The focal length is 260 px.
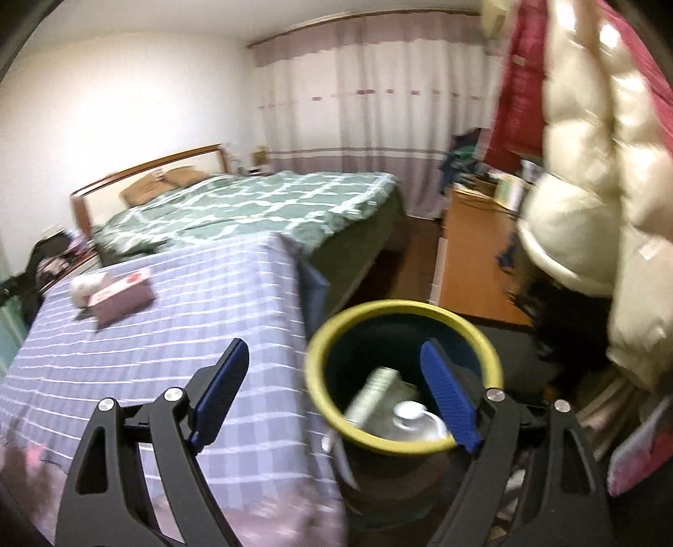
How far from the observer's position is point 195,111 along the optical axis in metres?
2.255

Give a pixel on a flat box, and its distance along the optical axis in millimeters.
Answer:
(372, 396), 342 millimeters

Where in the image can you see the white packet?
(86,284)

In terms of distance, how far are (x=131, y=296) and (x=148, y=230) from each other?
4.563 feet

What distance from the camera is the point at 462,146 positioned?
189.8 cm

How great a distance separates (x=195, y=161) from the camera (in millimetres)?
2431

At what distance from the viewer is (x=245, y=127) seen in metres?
3.010

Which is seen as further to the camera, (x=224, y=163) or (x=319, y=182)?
(x=224, y=163)

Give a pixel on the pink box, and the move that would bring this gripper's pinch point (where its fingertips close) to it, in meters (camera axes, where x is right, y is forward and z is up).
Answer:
[122, 294], offset (-0.333, 0.176, 0.006)

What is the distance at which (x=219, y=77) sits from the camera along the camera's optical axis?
232.6 centimetres

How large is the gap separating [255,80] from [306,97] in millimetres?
894

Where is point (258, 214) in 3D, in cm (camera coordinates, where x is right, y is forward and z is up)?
(-38.5, 125.9, 31.0)

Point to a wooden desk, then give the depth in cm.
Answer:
[475,261], 74.7 cm

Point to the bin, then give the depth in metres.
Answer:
[403, 306], 0.381 metres

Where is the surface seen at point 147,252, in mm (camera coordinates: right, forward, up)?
(-980, 1095, 121)

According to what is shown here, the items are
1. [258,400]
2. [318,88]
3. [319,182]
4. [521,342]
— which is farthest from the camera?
[318,88]

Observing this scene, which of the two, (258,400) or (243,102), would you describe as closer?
(258,400)

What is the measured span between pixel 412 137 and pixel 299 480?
2.965 metres

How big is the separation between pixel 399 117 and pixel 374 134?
358mm

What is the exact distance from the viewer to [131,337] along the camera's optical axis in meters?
0.268

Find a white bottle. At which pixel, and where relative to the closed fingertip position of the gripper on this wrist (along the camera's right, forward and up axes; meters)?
[414, 414], offset (0.125, 0.217, -0.179)

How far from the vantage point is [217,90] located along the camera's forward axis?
239.1 cm

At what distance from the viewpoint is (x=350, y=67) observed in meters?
2.261
